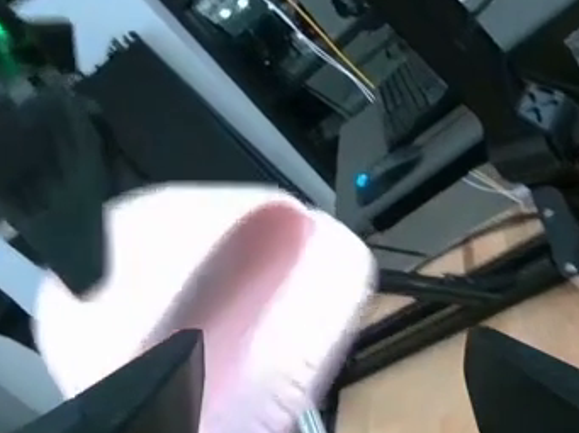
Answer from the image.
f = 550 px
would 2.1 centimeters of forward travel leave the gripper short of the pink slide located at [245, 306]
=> yep
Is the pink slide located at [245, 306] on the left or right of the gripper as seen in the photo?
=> left
